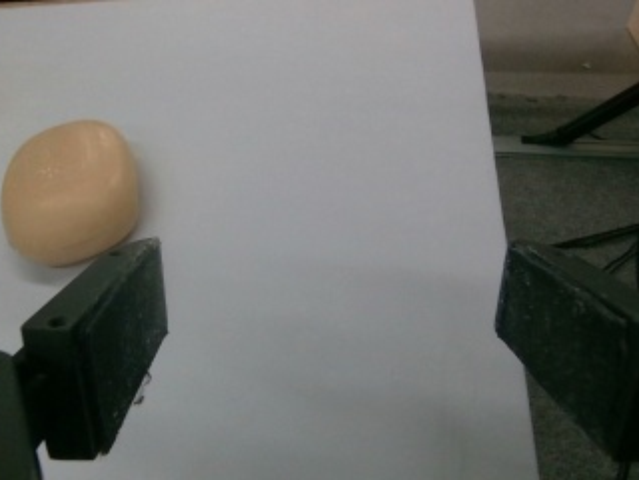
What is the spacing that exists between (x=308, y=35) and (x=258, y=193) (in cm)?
16.8

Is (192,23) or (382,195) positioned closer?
(382,195)

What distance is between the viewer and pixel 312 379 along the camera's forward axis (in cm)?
12.7

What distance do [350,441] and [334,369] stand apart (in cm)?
2.1

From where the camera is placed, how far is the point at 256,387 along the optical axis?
4.98 inches

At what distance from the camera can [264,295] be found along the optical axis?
149mm

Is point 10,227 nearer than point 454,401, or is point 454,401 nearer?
point 454,401

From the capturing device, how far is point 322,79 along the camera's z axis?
0.253 meters

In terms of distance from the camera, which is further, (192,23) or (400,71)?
(192,23)

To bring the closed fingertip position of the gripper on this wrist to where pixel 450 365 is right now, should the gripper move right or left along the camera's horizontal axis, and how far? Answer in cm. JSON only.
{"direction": "right", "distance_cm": 3.4}

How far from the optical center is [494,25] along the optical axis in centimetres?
142.1

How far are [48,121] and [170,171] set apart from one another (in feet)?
0.381

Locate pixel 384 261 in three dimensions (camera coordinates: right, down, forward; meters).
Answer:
(0.023, 0.007, 0.154)

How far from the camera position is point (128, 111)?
254 mm

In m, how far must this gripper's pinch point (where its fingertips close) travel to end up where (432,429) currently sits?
0.050

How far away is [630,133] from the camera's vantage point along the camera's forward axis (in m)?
1.169

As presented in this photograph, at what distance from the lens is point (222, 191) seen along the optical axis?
191mm

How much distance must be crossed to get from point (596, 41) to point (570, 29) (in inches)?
3.33

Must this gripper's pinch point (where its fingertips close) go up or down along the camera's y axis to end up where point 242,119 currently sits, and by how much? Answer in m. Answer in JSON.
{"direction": "up", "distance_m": 0.072}

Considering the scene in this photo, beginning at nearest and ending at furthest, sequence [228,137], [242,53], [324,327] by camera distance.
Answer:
[324,327] < [228,137] < [242,53]

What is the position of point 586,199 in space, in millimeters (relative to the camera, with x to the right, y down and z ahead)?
(612, -94, 1028)

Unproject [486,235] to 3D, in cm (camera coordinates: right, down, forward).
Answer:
(5.9, -0.2, 15.8)

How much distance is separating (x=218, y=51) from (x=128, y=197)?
0.565ft

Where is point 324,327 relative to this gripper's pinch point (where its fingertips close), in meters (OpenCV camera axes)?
(-0.001, 0.021, 0.026)

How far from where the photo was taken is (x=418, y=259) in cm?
15.4

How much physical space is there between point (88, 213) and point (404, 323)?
4.83 inches

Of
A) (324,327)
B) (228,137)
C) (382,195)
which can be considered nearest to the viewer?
(324,327)
